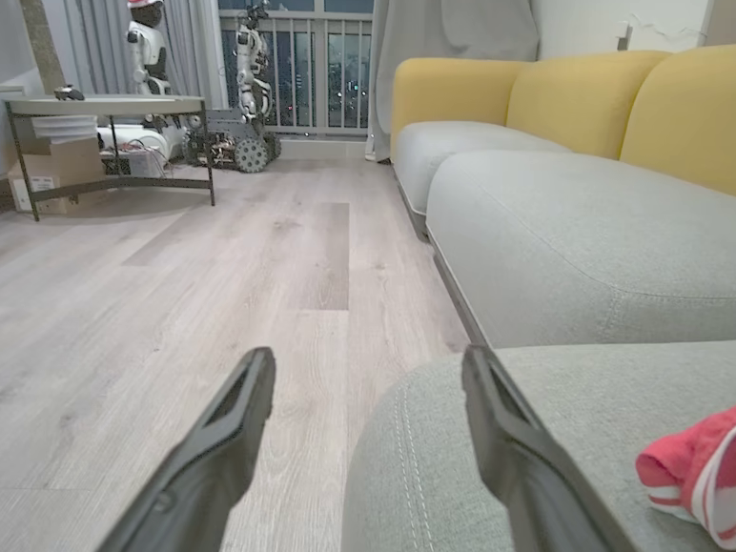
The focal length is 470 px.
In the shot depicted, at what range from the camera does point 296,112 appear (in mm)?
3609

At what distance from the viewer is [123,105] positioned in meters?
1.757

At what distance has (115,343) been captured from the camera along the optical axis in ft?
3.468

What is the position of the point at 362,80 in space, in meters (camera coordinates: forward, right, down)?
(3.534, -0.036, -1.441)

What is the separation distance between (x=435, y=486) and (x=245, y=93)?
3024 mm

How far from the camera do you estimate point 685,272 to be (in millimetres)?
566

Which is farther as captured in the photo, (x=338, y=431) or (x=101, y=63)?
(x=101, y=63)

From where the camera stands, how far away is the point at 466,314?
1022 mm

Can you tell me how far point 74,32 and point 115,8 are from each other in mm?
299

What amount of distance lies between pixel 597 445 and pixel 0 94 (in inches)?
94.29

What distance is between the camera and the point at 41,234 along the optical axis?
1.758m

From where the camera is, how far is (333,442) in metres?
0.779

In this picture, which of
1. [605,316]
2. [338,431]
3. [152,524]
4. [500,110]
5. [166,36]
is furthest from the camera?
[166,36]

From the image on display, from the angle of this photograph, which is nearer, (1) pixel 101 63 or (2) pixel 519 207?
(2) pixel 519 207

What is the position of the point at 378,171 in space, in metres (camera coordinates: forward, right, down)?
(3.012, 0.072, -0.657)

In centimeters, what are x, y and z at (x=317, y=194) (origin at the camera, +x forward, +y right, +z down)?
(243.7, -25.4, -41.5)

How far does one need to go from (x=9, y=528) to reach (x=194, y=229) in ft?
4.411

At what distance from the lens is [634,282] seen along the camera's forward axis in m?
0.558

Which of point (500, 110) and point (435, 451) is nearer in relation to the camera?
point (435, 451)

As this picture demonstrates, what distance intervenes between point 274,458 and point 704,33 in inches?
73.93

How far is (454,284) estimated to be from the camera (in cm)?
114.5

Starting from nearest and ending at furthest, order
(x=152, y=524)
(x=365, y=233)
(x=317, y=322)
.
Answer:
(x=152, y=524) < (x=317, y=322) < (x=365, y=233)

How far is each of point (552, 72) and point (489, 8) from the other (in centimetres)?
128.6
